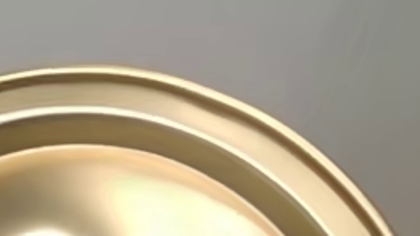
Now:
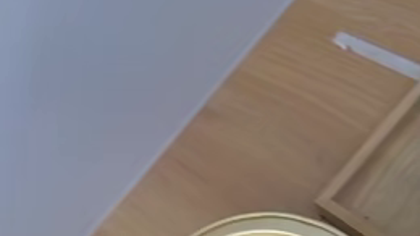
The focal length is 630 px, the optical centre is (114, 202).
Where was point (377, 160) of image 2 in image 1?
out of view
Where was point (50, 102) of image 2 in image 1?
out of view
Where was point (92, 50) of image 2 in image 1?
out of view
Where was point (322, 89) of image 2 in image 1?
out of view
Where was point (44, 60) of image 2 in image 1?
out of view
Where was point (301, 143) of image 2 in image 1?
out of view
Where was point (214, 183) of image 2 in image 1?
out of view
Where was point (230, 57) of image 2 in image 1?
out of view
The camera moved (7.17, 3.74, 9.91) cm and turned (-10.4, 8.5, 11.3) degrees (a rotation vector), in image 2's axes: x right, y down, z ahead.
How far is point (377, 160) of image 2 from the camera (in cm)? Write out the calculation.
In image 1: out of view, so can't triangulate
Estimated depth ≈ 48.8 cm
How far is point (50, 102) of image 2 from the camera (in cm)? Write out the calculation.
In image 1: out of view, so can't triangulate
Estimated depth ≈ 47.1 cm
